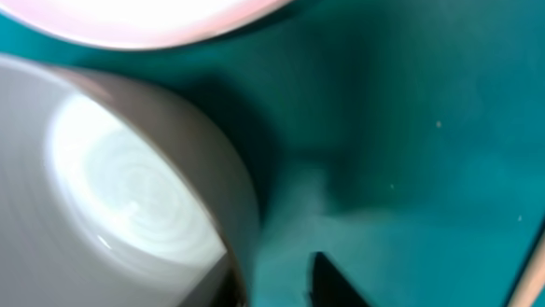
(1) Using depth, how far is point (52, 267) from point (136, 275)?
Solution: 3.4 centimeters.
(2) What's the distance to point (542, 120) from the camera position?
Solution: 8.4 centimeters.
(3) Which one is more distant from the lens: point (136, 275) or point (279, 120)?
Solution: Point (136, 275).
